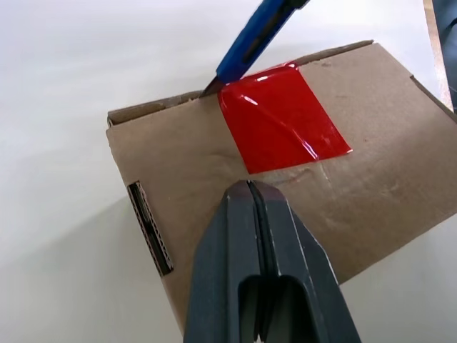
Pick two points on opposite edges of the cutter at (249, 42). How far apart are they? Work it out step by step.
Real size: about 1.1 cm
Opposite edges: (240, 33), (261, 52)
Size in the image = sqrt((261 - 240)^2 + (52 - 33)^2) = 28 px
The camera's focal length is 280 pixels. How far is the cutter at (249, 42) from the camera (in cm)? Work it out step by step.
Distance = focal length * real size / size in the image = 280 * 1.1 / 28 = 11.0 cm
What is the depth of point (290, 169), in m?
0.111
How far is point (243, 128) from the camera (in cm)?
11.7
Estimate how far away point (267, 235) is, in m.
0.065
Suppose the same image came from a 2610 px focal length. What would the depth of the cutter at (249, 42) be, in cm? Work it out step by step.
Distance = focal length * real size / size in the image = 2610 * 1.1 / 28 = 102.5 cm
